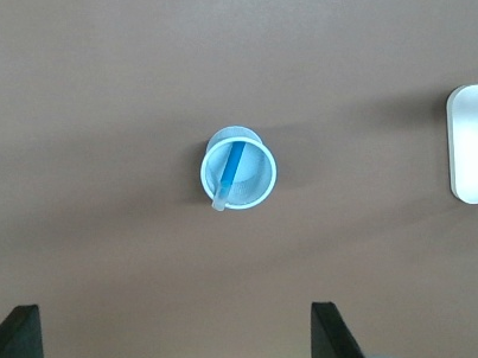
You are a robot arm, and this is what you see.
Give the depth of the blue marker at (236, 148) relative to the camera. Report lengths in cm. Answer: 59.2
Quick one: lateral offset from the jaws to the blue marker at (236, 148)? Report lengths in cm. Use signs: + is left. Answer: -5.3
